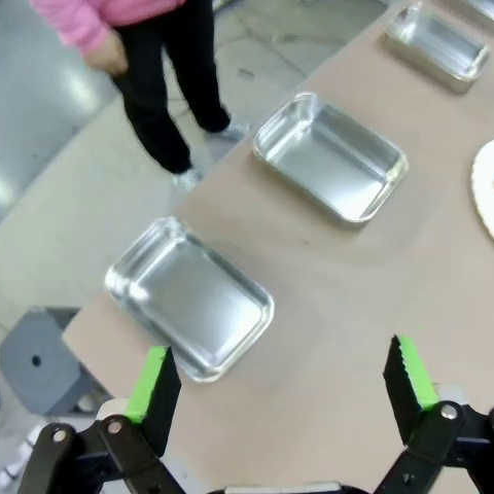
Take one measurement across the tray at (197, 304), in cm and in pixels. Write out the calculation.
Real size ≈ 18.9 cm
Edges: (136, 242), (244, 351)
Apparent size = √((244 − 136)² + (351 − 242)²) = 153 px
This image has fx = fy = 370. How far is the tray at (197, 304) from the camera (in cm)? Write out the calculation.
Depth = focal length × real size / apparent size = 370 × 18.9 / 153 = 45.7 cm
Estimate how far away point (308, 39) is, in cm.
172.0
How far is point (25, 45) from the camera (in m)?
1.927
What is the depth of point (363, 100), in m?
0.546
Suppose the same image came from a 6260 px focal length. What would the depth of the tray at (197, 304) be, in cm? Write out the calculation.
Depth = focal length × real size / apparent size = 6260 × 18.9 / 153 = 773.3 cm
